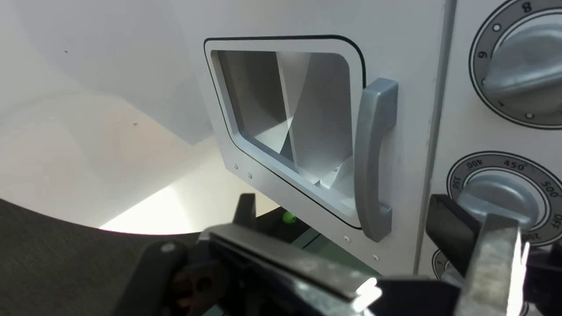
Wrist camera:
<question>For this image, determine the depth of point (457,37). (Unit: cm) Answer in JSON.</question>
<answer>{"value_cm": 15.0}</answer>
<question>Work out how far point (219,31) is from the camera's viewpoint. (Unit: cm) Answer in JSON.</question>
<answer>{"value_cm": 31.2}</answer>
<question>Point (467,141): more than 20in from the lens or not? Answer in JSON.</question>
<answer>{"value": false}</answer>
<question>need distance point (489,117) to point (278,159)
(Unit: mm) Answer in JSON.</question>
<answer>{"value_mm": 244}</answer>
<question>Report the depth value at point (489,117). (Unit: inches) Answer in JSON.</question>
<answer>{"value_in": 6.2}</answer>
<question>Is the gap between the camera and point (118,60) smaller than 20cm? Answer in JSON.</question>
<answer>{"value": false}</answer>
